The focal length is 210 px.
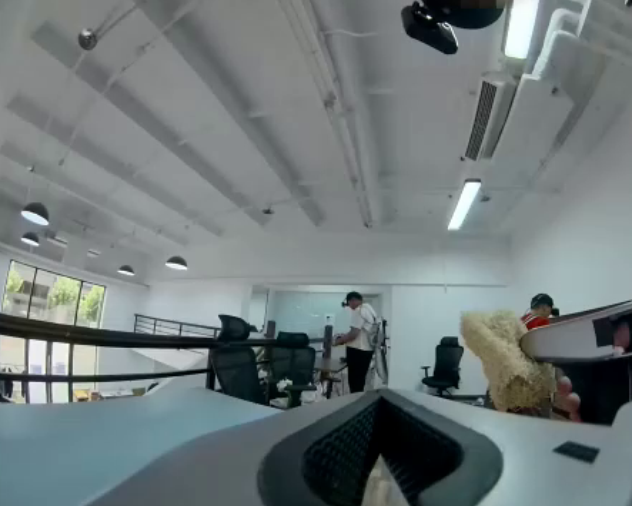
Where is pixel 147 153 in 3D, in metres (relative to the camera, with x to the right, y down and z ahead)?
(-2.898, -1.810, 3.107)

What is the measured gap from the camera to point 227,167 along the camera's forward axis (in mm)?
3652

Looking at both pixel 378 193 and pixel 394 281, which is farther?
pixel 394 281

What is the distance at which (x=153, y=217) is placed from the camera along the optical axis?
4765mm

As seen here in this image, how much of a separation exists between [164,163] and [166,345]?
368.3cm

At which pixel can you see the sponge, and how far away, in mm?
(504,357), 129 mm

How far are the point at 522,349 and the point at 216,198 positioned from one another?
16.601 ft

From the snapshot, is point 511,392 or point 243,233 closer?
point 511,392

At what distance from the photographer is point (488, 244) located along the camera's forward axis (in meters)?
3.65

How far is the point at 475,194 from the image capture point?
2.25 m

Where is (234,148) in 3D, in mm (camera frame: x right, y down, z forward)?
(-1285, -1673, 3222)

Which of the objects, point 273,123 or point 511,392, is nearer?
point 511,392

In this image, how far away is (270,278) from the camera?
484.8 cm

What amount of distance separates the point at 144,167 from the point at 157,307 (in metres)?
4.27

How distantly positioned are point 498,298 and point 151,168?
7.01 metres

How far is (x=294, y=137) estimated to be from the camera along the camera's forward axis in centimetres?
290.9

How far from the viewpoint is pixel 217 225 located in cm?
543.9

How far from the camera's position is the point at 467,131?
2.15m
